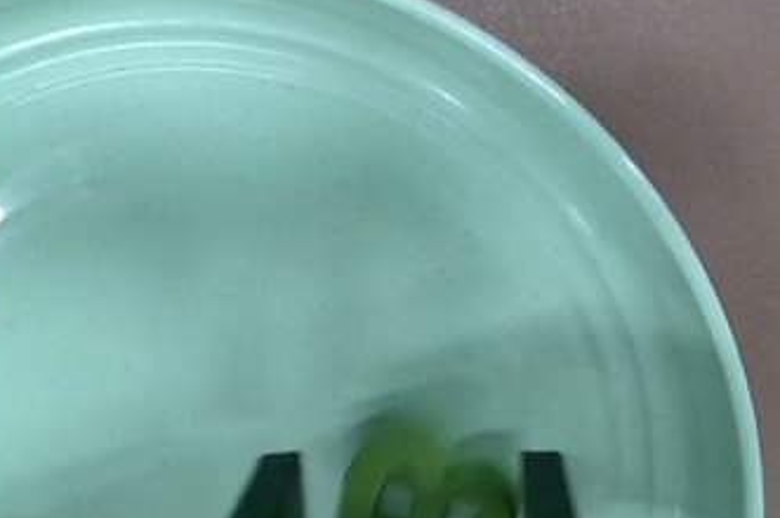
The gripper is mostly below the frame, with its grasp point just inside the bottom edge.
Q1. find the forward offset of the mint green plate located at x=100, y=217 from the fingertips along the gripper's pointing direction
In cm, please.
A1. 0.6

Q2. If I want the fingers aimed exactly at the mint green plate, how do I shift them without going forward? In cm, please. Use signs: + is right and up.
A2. -5.6, 5.1

